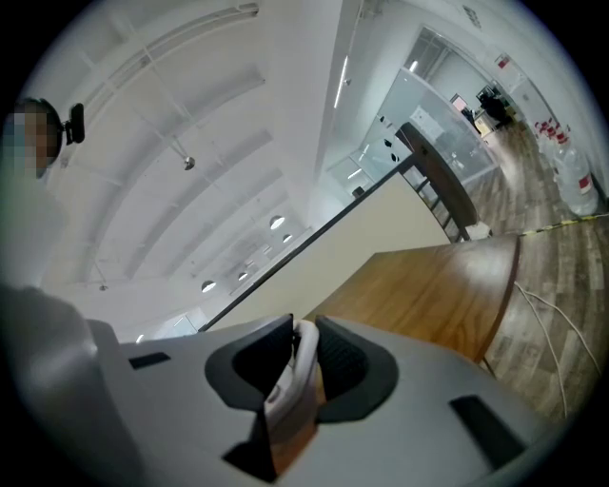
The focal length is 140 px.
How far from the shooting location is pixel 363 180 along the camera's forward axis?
353.6 cm

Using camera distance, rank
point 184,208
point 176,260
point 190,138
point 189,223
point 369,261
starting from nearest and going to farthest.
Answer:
1. point 369,261
2. point 190,138
3. point 184,208
4. point 189,223
5. point 176,260

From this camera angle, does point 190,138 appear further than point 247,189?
No

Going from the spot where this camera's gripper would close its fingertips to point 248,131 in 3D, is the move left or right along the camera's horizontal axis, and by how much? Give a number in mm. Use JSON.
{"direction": "left", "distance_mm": 1155}

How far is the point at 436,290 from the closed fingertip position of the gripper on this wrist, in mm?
291

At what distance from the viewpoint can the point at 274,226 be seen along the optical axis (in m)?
4.129

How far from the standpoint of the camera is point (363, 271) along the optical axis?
0.590 m

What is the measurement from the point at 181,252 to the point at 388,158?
6261 millimetres

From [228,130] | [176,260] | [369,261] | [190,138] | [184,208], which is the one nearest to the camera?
[369,261]

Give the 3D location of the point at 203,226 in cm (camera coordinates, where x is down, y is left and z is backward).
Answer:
(-44.0, 280.0, -342.2)

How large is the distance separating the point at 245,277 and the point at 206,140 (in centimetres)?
523.8

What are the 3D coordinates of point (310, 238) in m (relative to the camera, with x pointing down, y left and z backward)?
(-0.022, -0.023, -0.678)

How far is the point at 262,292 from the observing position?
0.633 metres

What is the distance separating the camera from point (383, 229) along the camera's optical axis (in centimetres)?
69.8

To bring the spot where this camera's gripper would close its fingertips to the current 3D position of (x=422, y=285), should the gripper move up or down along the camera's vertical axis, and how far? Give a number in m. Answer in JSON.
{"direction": "down", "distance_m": 0.042}

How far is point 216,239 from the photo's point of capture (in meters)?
4.086

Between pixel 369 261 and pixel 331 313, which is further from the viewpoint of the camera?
pixel 369 261

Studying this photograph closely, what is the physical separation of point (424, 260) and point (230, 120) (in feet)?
10.527

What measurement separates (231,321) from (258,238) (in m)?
5.226

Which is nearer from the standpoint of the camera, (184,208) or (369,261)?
(369,261)

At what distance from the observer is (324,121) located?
5.255 ft

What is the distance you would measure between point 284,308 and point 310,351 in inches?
23.53

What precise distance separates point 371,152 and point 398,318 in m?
4.370

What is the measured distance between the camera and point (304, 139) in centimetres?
216.9

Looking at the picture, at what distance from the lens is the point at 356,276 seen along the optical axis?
60.9 cm

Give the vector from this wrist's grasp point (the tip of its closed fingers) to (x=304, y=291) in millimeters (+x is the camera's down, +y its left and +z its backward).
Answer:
(171, 1, -535)

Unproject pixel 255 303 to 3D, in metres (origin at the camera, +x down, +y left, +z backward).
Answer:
(0.287, 0.236, -0.624)
